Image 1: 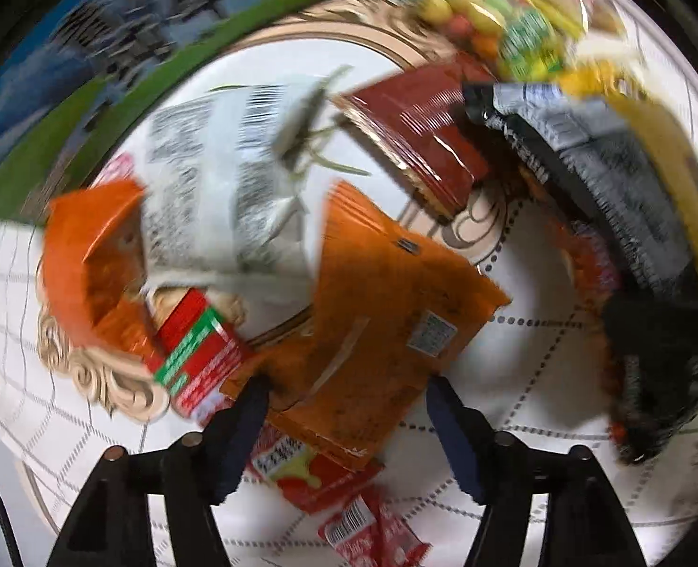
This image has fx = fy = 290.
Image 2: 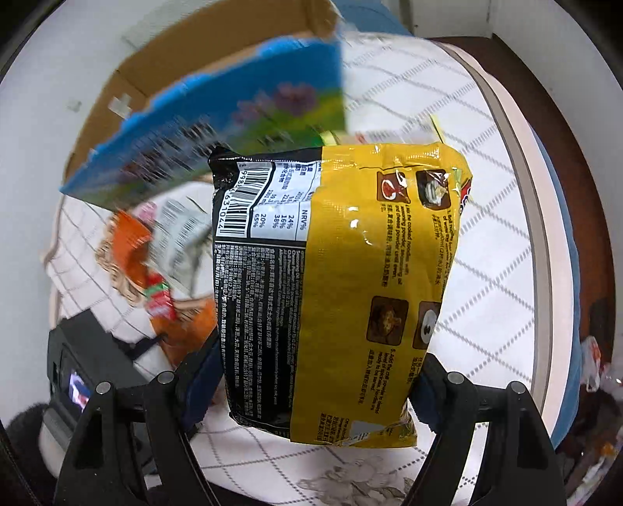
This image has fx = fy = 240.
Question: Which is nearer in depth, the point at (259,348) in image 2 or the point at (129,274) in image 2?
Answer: point at (259,348) in image 2

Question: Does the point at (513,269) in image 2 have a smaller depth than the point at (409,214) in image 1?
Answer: No.

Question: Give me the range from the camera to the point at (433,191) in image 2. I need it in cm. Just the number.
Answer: 7.5

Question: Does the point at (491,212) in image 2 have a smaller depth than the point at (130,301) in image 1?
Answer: No.

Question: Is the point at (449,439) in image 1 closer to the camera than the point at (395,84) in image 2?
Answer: Yes.

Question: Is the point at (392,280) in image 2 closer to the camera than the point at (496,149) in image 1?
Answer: Yes.

